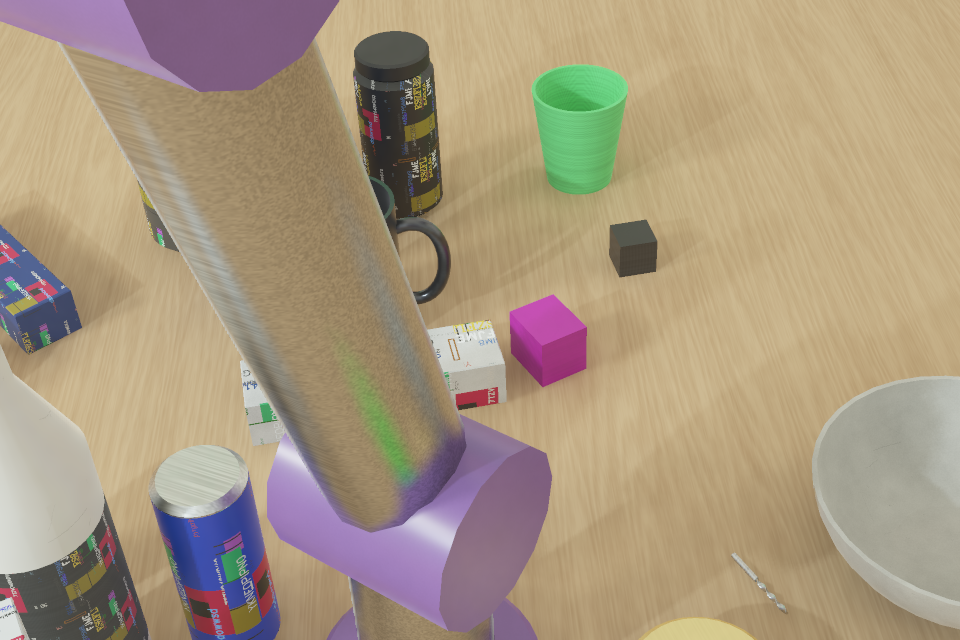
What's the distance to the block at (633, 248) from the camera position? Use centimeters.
~102.8 cm

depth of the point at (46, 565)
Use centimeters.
~64.9 cm

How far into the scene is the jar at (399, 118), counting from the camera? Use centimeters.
~104.7 cm

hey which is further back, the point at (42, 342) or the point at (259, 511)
the point at (42, 342)

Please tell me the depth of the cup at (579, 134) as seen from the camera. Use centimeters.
~108.4 cm

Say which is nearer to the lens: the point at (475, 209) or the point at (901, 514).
the point at (901, 514)

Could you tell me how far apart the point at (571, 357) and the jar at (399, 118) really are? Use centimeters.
~24.5 cm

